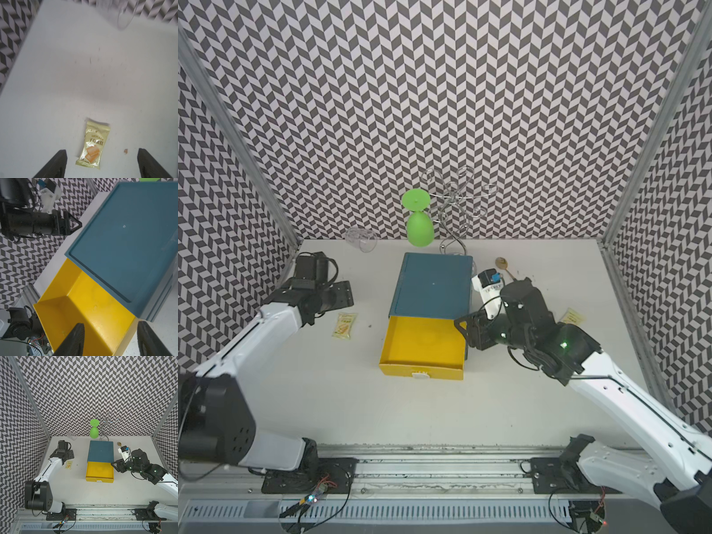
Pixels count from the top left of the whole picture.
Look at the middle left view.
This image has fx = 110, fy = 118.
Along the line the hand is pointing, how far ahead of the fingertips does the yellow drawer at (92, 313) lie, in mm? 108 mm
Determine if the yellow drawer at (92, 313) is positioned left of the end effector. yes
